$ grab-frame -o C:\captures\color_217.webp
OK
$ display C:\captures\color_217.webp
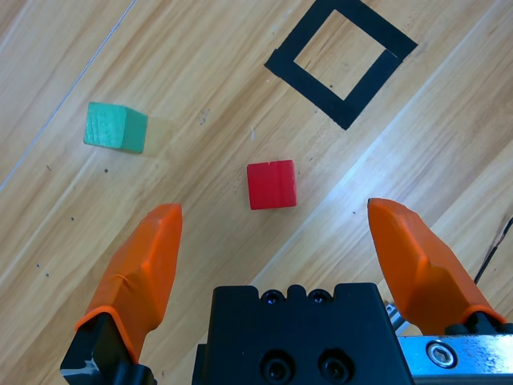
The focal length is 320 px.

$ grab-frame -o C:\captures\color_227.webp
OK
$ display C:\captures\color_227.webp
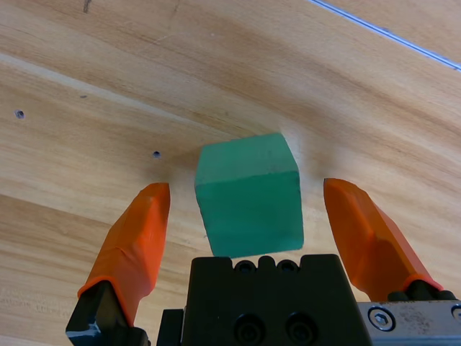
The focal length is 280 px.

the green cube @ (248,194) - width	1.6 inches.
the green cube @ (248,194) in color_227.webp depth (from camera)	4.4 inches.
